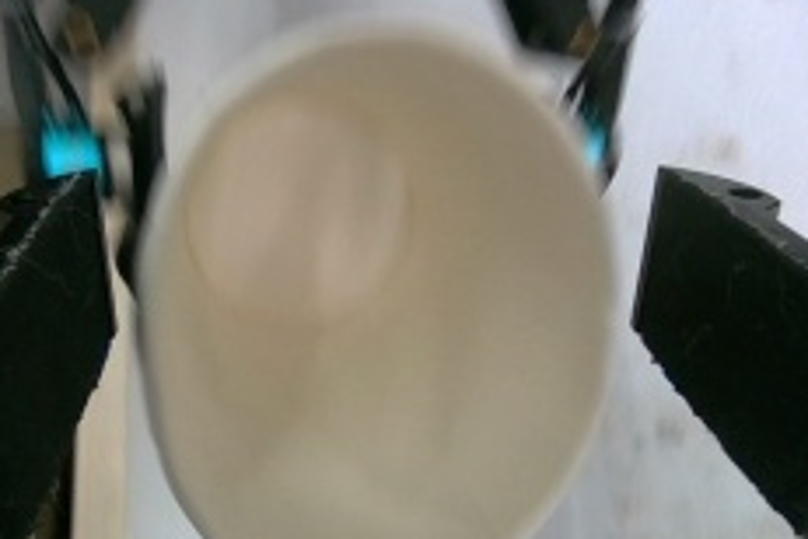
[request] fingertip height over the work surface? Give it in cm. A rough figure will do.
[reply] 12
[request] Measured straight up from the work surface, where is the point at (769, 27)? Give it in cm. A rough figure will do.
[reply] 0
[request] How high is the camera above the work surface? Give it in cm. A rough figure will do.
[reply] 23
